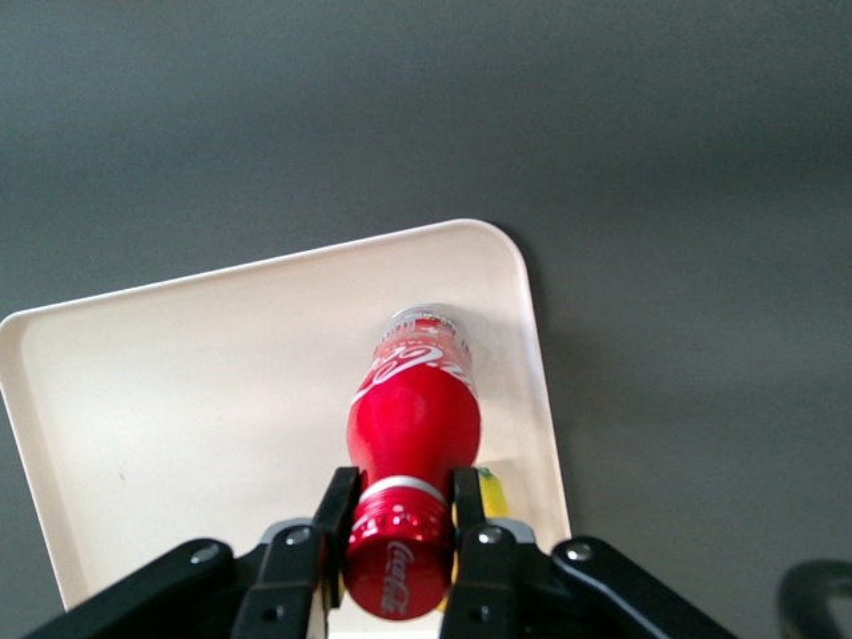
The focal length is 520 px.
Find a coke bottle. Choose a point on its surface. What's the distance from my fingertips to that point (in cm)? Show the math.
Where the fingertips would meet: pixel (399, 496), depth: about 15.5 cm
Coke bottle: pixel (413, 431), depth: about 15.2 cm
Ahead = object depth - fingertip depth = 15.2 - 15.5 = -0.3 cm
Right of the fingertips: about 0.4 cm
Down from the fingertips: about -2.0 cm
Total distance = sqrt(ahead^2 + right^2 + down^2) = sqrt((-0.3)^2 + 0.4^2 + (-2.0)^2) = 2.1 cm
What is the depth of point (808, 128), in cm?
25.9
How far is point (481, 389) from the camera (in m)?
0.307
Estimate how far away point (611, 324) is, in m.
0.289
